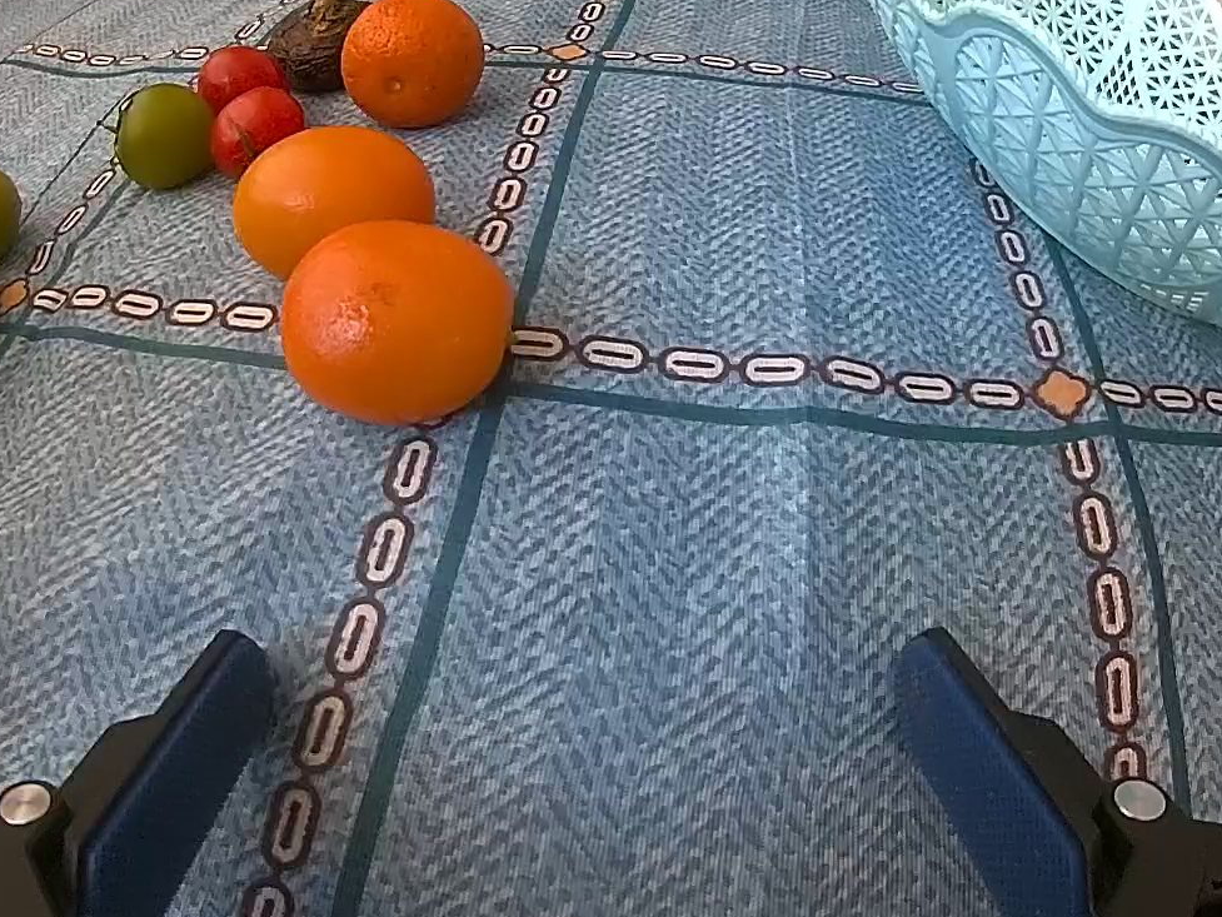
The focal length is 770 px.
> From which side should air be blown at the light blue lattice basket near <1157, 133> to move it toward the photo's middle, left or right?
Right.
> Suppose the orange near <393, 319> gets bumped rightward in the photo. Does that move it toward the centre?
Yes.
